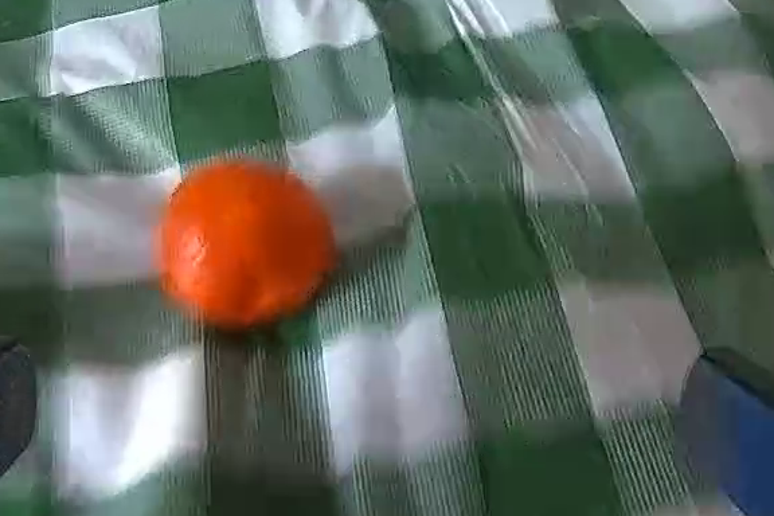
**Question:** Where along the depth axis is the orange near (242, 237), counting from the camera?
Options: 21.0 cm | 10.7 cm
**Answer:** 21.0 cm

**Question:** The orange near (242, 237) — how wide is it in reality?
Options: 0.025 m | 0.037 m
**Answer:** 0.037 m

